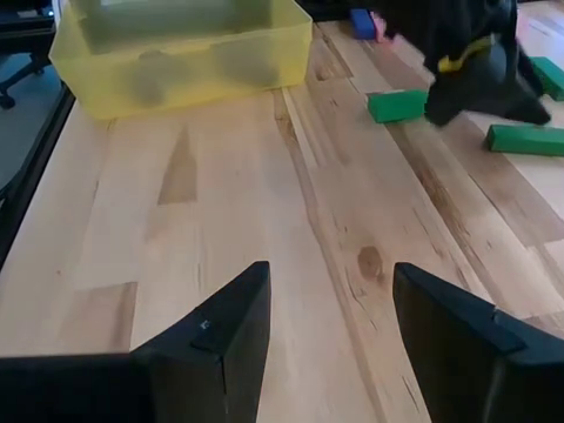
**From this vantage point, how far off is point (x=435, y=118)?**
26.0 centimeters.

**Tell me how far into the scene point (x=422, y=240) sits, measured from the camera.**
26.5 centimeters.

**ok so point (x=27, y=145) and point (x=66, y=227), which one is further away from the camera in this shot**
Point (x=27, y=145).

**How far away does point (x=430, y=289) sit from the point where this was shot?**
8.4 centimeters.

**Relative to the camera, is point (x=303, y=67) nearer than point (x=369, y=34)? Reply YES or NO.**
YES.

